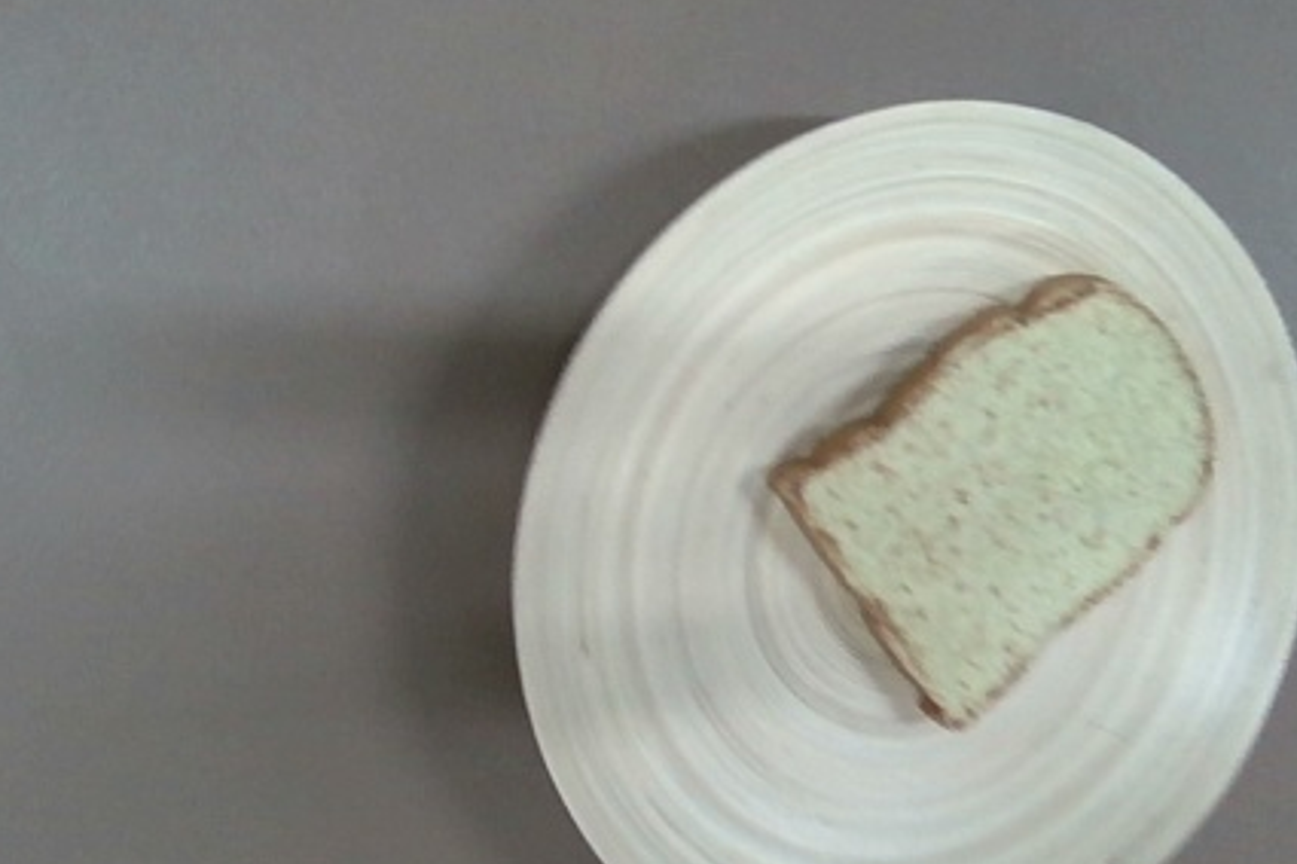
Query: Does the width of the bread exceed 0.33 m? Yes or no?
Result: No.
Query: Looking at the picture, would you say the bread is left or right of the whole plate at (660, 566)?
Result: right
